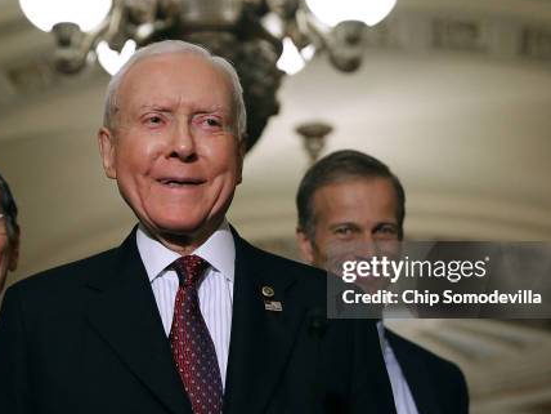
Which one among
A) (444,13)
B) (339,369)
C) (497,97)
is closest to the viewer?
(339,369)

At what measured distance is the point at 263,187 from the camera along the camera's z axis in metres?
9.05

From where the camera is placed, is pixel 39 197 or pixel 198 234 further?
pixel 39 197

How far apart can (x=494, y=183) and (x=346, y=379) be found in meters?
7.51

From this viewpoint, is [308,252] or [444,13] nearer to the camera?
[308,252]

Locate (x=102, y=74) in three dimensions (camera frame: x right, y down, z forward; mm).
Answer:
(-1041, -797, 7245)

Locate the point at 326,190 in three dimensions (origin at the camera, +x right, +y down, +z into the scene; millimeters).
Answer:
(107, -35, 2537)

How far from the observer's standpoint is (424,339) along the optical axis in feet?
39.9

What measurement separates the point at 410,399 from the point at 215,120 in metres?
0.82

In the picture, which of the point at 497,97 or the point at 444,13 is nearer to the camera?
the point at 444,13

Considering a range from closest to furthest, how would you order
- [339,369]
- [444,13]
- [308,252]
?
[339,369]
[308,252]
[444,13]

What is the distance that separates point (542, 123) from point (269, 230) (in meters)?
2.47

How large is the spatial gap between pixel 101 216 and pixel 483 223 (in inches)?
117

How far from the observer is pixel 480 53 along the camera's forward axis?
7.11 meters

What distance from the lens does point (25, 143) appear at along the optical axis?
805cm

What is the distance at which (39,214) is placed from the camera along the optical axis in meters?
9.02

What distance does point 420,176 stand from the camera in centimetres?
894

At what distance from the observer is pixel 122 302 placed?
5.40 ft

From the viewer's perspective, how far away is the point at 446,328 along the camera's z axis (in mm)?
12499

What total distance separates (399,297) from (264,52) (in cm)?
266

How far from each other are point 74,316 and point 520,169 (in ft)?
24.2

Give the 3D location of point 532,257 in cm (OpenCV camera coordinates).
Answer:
(42, 8, 196)

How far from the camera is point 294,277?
1.77 meters
